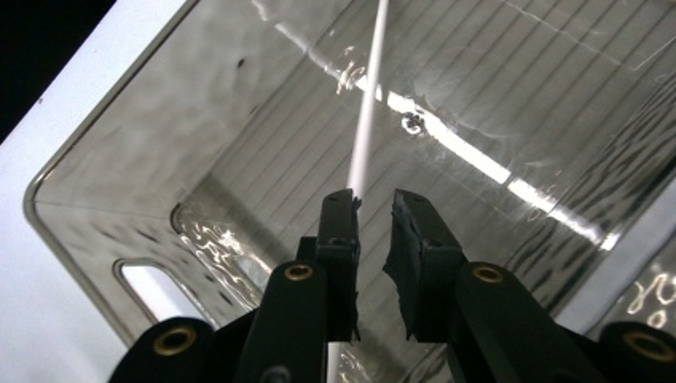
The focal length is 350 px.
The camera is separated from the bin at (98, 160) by 14 centimeters.
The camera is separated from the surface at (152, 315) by 13 centimeters.
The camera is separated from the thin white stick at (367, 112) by 18 centimeters.
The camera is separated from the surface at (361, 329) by 17 centimeters.
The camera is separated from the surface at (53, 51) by 25 centimeters.
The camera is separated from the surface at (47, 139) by 24 centimeters.
